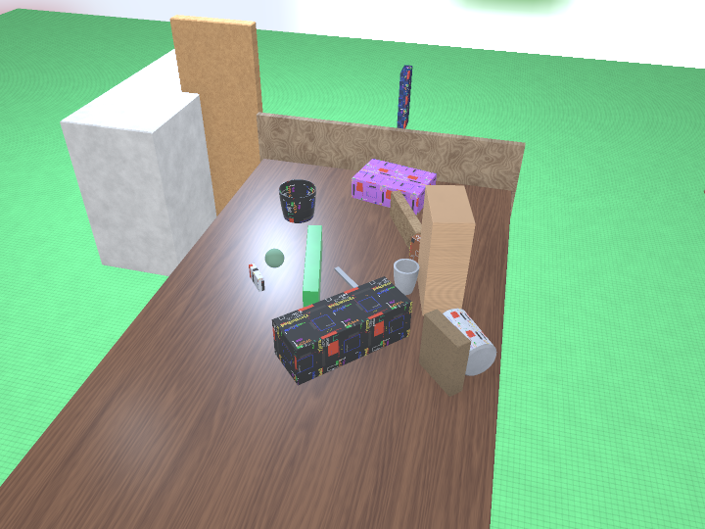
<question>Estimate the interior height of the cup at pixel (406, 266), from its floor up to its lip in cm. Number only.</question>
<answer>6.1</answer>
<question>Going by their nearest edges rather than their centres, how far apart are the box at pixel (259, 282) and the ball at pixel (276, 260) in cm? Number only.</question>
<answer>3.2</answer>
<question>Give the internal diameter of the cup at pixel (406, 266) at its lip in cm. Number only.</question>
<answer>4.4</answer>
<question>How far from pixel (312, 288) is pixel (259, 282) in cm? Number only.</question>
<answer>13.7</answer>
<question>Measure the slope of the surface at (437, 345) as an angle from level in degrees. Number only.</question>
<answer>90</answer>
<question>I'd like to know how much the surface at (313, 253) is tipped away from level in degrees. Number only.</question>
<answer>0</answer>
